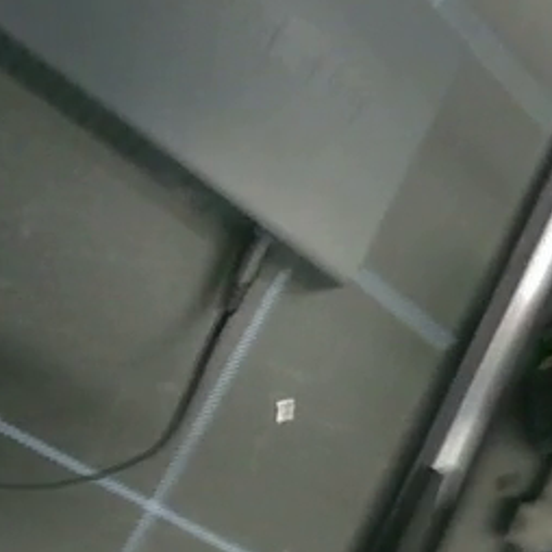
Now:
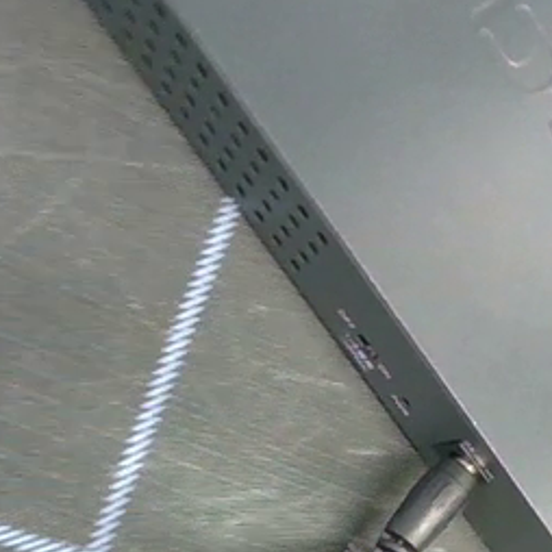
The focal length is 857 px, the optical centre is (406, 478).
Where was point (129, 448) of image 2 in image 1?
out of view
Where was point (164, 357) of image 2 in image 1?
out of view
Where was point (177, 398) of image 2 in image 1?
out of view
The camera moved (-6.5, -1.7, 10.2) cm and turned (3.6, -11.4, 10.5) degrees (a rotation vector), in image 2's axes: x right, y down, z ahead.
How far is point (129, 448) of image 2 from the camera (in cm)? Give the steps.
In image 1: out of view, so can't triangulate
Depth by eye ≈ 14.0 cm
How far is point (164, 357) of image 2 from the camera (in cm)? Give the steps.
In image 1: out of view, so can't triangulate
Depth by eye ≈ 14.3 cm
